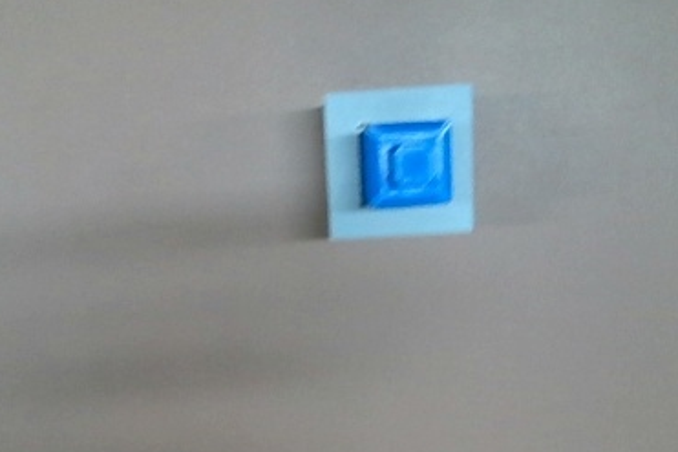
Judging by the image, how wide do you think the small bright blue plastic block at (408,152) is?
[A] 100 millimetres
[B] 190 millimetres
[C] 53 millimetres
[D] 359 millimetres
C
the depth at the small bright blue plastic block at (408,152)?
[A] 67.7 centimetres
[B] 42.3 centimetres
B
